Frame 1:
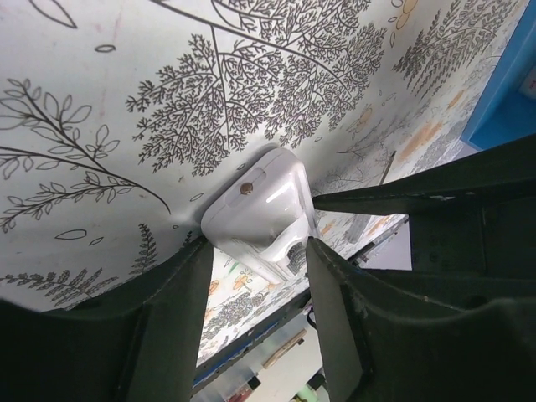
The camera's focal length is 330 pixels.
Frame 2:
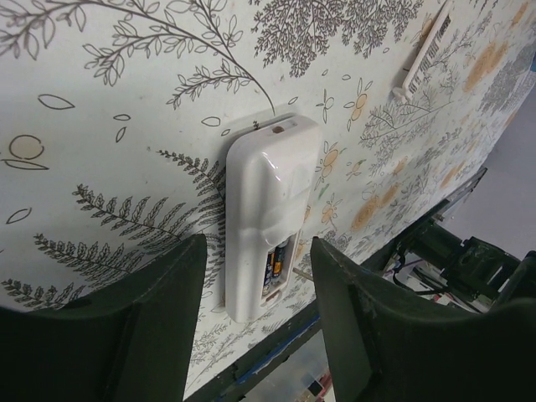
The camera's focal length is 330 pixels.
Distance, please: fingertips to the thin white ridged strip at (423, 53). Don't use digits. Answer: One hundred fifty-one millimetres
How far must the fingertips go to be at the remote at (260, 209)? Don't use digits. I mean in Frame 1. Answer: Twenty-three millimetres
